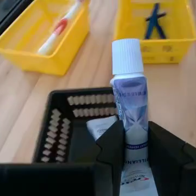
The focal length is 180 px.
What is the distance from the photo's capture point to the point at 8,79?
324 millimetres

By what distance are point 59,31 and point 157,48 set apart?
0.558 ft

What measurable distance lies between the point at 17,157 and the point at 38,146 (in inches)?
3.07

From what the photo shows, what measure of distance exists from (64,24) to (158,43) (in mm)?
167

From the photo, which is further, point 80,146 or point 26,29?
point 26,29

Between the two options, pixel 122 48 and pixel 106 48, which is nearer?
pixel 122 48

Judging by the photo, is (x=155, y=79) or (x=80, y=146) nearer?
(x=80, y=146)

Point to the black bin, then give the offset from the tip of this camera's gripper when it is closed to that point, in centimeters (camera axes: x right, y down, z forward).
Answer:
[71, 128], offset (-5.7, 2.0, 13.2)

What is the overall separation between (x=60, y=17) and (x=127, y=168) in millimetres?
296

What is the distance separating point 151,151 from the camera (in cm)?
8.7

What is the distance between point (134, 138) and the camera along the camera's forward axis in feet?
0.289

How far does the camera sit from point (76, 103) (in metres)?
0.224

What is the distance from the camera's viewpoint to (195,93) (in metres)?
0.235

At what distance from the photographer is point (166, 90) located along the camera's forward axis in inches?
9.77

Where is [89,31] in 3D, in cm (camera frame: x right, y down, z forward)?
(-1.7, -13.3, 35.8)

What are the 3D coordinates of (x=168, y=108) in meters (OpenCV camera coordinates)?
(0.096, 0.014, 0.232)

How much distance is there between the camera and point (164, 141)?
74mm

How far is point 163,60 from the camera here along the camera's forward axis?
0.875 feet

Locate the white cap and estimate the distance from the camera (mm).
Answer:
(126,54), 91 mm

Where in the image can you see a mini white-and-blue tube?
(128,89)
